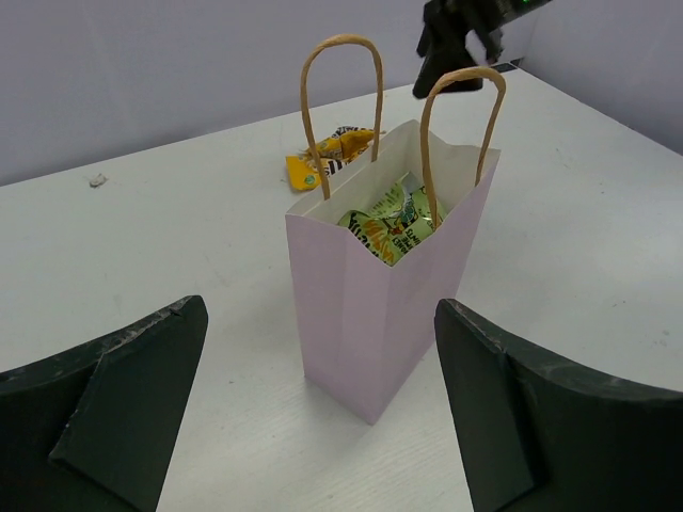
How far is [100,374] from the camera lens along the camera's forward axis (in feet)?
0.279

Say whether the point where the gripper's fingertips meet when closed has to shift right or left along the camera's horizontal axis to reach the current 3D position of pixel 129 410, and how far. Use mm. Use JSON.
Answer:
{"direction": "left", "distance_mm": 42}

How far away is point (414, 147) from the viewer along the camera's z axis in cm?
33.5

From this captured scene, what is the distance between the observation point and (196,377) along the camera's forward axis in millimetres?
404

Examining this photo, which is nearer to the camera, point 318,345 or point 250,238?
point 318,345

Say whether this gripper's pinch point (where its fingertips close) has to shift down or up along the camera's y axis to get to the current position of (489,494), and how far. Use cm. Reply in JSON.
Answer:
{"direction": "down", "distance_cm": 3.9}

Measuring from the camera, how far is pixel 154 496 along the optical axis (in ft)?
0.362

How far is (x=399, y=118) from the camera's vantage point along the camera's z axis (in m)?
0.725

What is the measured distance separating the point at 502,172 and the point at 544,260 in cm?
17.7

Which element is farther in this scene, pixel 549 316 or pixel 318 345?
pixel 549 316

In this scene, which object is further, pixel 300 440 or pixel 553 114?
pixel 553 114

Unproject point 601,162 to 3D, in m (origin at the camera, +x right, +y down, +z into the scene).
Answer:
(0.417, -0.152, 0.646)

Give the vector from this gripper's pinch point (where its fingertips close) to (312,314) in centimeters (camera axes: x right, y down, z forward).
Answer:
(-1.1, 2.4, 16.6)

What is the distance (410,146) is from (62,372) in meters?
0.302

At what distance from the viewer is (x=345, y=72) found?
29.22 inches

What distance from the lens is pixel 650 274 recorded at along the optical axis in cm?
49.4

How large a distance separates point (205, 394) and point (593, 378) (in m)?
0.374

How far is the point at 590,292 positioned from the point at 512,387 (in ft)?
1.537

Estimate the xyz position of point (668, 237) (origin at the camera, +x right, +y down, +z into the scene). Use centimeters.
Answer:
(43.3, -2.9, 53.6)

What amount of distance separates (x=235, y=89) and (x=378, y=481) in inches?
23.53

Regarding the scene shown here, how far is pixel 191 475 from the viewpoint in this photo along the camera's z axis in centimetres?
34.6

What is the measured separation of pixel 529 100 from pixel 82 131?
76.1 cm

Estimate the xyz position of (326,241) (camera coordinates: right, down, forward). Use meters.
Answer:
(-0.004, -0.011, 0.255)

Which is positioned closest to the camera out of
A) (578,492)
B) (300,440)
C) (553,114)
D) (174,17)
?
(578,492)

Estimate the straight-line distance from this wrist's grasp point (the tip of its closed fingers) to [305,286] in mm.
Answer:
148

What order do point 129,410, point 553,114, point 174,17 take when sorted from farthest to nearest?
1. point 553,114
2. point 174,17
3. point 129,410

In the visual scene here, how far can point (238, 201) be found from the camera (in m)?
0.577
